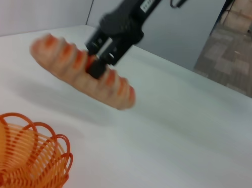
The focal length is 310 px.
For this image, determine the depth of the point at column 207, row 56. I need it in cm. About 374.8 centimetres.
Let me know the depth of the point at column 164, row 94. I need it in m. It's roughly 0.615 metres from the lens.
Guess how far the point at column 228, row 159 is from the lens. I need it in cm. The point at column 228, row 159 sits about 46.9 centimetres away.
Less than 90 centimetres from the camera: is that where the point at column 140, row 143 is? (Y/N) Y
